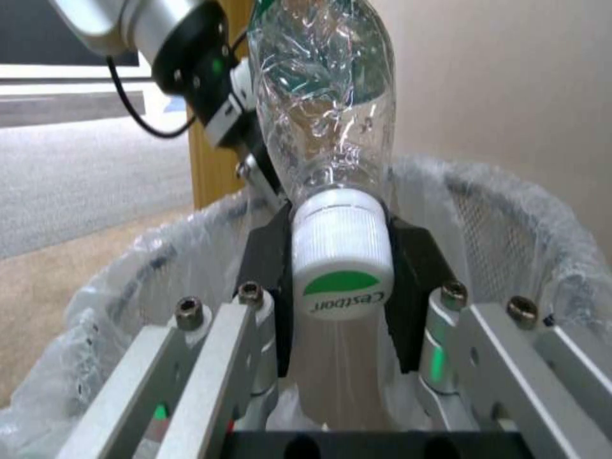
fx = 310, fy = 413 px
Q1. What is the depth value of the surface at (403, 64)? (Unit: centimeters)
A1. Approx. 87.6 centimeters

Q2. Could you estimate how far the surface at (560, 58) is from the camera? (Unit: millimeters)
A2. Approx. 630 millimeters

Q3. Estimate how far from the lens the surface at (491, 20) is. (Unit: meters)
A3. Approx. 0.700 meters

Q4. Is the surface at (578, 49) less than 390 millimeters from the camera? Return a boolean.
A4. False

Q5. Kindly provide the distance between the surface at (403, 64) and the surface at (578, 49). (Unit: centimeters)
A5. Approx. 38.4 centimeters

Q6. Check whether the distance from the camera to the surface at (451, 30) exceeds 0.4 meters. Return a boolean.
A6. True

